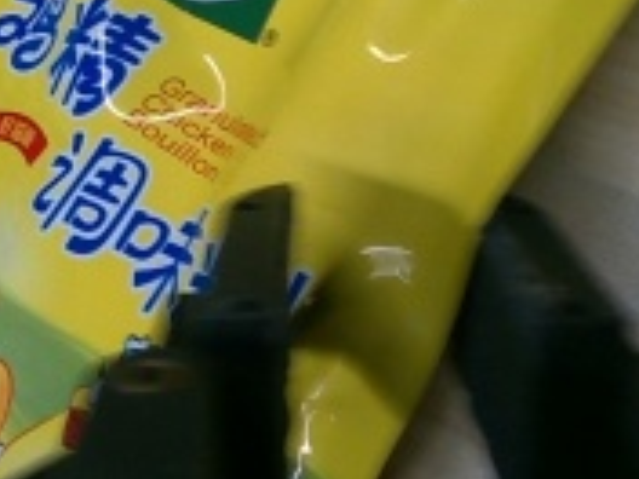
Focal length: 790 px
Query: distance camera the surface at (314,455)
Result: About 9.2 cm
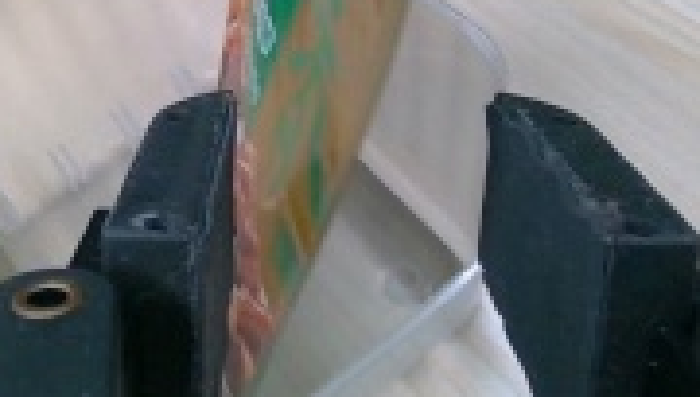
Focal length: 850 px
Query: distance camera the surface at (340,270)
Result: About 27.1 cm
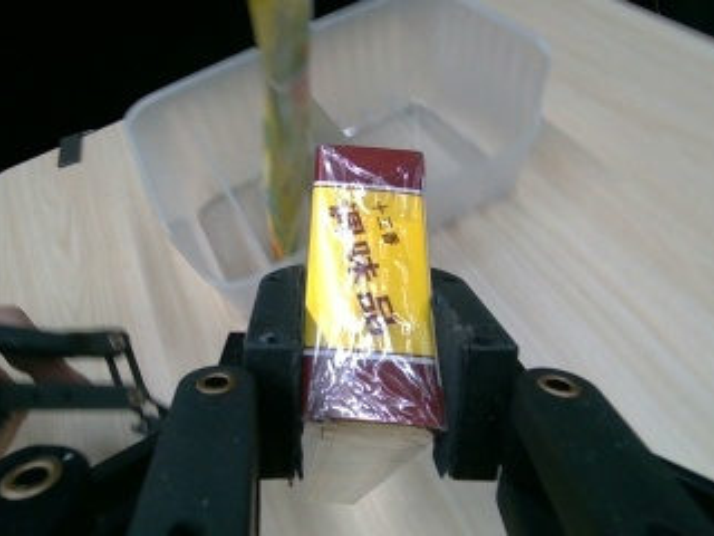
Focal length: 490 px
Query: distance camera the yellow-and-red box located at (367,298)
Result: About 9.0 cm
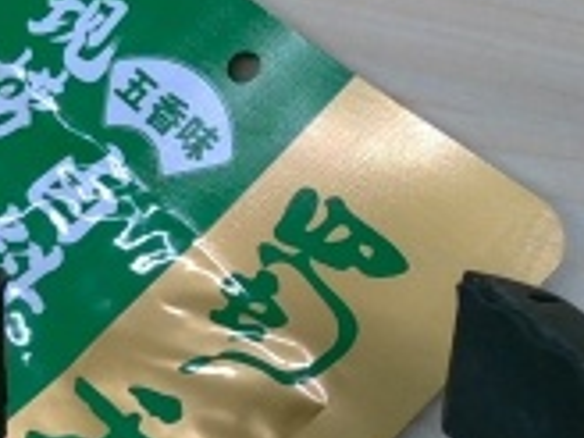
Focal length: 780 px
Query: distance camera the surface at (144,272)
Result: About 16.9 cm
